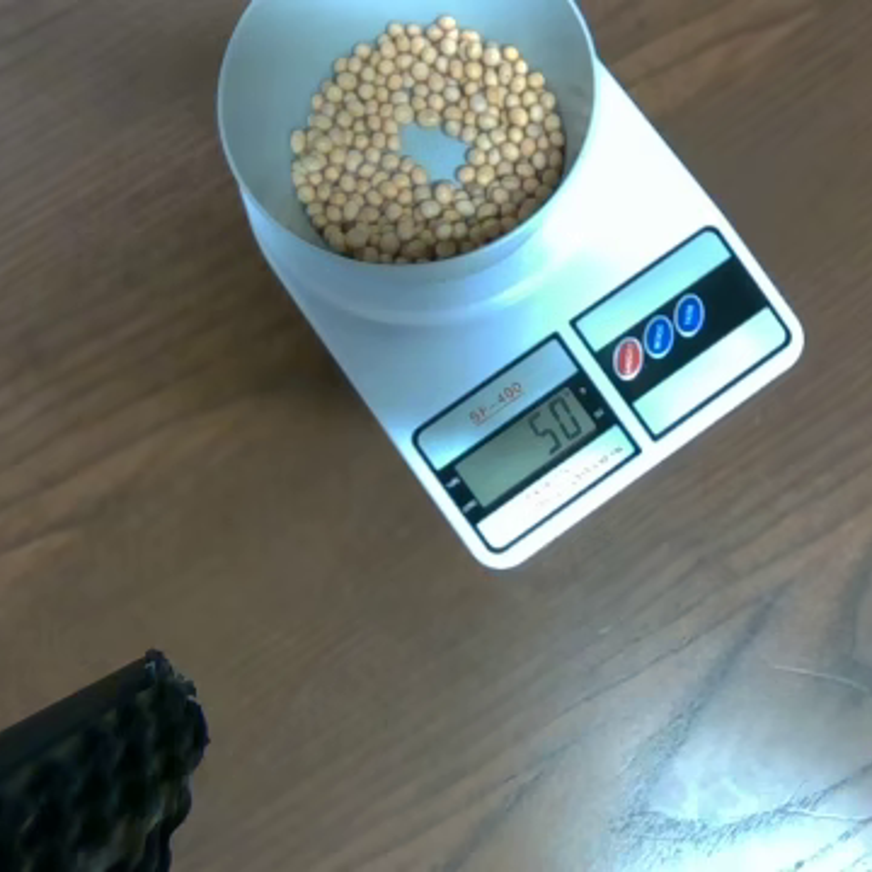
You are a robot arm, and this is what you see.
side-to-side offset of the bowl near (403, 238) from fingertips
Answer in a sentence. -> With respect to the gripper tips, the lateral displacement of the bowl near (403, 238) is 4.9 cm left.
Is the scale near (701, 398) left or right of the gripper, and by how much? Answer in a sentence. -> Compared with the fingertips, the scale near (701, 398) sits off to the side by 5.8 cm right.
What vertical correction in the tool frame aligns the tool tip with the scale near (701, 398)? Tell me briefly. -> You'd move 4.6 cm down.
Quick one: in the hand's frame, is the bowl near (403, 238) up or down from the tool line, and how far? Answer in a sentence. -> In the gripper's own frame, the bowl near (403, 238)'s up/down displacement from the approach line is 1.5 cm up.
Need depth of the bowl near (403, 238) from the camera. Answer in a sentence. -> Measured from the camera, the bowl near (403, 238) is 26.7 cm away.
